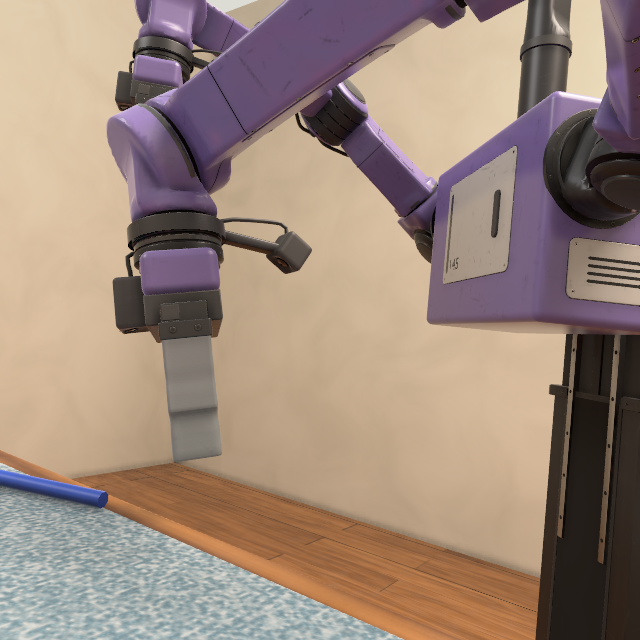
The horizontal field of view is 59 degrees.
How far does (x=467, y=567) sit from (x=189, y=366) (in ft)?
7.46

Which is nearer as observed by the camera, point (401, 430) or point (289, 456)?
point (401, 430)

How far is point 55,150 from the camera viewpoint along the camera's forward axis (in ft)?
9.27

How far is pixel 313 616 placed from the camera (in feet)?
0.91

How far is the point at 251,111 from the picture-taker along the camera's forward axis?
1.141ft

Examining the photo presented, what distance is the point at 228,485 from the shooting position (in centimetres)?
314.5

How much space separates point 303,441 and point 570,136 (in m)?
2.56

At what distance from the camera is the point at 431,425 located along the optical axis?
2.56 m

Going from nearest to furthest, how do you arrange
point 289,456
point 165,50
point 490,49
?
point 165,50, point 490,49, point 289,456

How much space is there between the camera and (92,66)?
2.96m

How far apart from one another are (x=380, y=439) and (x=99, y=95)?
7.636ft

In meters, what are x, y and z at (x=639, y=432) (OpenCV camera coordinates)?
(0.384, 0.135, 0.673)

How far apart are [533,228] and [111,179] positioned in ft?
9.60

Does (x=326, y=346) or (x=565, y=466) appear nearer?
(x=565, y=466)

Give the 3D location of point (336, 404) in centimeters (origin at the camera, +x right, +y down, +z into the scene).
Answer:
(8.4, 43.2, 286.8)

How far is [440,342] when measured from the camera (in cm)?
256.3

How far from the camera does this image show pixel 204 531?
7.885 feet

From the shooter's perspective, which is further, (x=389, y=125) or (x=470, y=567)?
(x=389, y=125)

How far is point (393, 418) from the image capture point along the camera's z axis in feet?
8.77

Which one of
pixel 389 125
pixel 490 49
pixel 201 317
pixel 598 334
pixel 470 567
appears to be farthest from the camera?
pixel 389 125

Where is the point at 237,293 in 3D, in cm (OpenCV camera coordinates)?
(-49.2, -15.8, 334.3)

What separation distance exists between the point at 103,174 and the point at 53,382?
114.1 cm

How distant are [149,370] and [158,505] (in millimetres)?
926
